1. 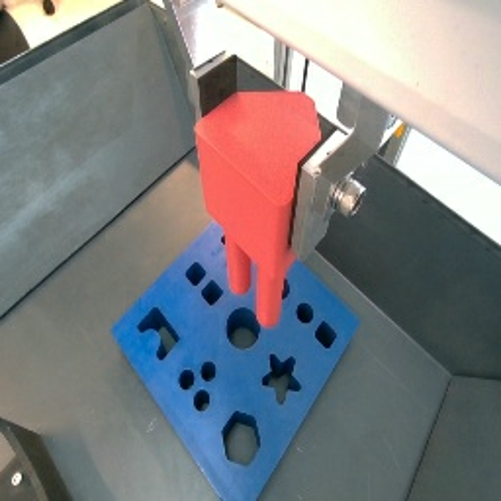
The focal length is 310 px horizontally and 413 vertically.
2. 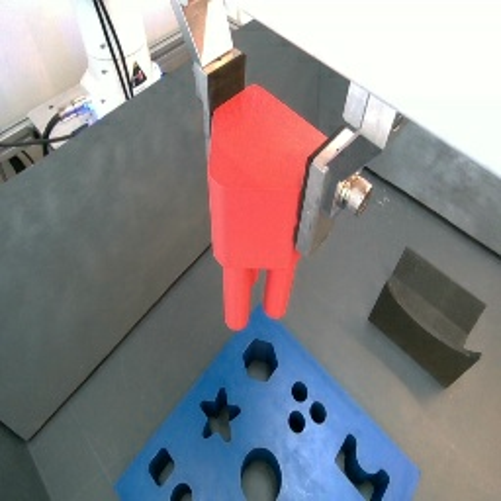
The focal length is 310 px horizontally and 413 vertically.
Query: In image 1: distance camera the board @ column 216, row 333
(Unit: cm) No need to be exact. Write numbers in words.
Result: thirty-nine centimetres
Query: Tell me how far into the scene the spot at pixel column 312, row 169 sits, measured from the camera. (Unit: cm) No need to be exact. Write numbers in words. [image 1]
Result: ten centimetres
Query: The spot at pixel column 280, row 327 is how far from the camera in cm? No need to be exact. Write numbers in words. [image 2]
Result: forty centimetres
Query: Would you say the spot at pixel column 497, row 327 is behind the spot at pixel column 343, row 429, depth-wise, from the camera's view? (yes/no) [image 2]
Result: yes
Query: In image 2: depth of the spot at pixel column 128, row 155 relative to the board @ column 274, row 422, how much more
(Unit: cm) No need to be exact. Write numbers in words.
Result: ten centimetres
